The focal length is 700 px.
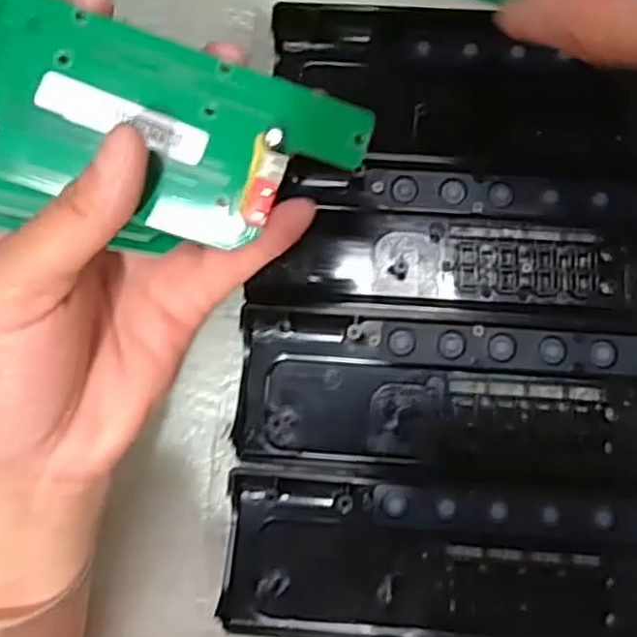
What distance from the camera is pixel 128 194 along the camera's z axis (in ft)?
0.622

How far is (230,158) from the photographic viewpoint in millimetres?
208

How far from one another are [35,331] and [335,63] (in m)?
0.195

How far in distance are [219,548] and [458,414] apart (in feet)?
0.392

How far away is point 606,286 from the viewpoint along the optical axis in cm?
30.2

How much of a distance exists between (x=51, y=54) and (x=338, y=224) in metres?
0.147

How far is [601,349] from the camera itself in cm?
30.2

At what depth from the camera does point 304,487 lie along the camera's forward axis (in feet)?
1.028

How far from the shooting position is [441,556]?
1.008 feet

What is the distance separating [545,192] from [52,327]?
21.4 centimetres

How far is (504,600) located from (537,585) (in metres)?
0.015

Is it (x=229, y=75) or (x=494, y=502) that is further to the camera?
(x=494, y=502)

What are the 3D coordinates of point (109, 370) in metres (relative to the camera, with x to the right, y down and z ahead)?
(-0.064, 0.015, 0.225)

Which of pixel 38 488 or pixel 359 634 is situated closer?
pixel 38 488

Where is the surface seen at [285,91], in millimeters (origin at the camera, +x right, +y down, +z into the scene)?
(-10, -70, 210)

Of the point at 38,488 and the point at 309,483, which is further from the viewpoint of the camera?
the point at 309,483

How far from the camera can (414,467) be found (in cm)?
30.9

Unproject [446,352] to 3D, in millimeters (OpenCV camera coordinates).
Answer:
(57, 15, 309)

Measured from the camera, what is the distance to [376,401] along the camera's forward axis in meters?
0.313

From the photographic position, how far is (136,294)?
0.229 m

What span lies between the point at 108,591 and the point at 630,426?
0.235 meters
